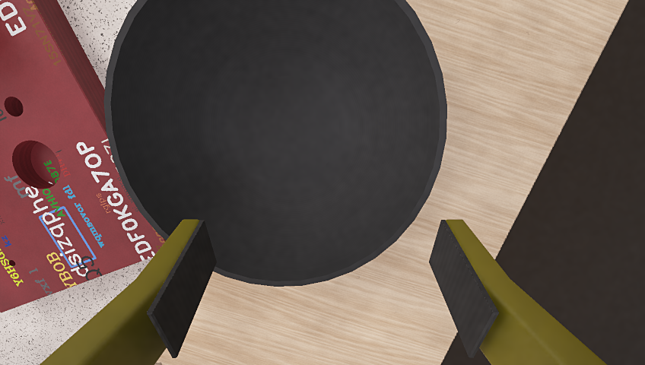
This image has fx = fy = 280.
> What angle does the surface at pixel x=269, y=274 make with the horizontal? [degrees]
74 deg
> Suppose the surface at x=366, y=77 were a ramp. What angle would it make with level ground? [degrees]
43 deg
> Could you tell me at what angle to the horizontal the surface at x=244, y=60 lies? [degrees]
34 deg
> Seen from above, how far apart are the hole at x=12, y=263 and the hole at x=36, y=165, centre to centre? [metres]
0.070 m
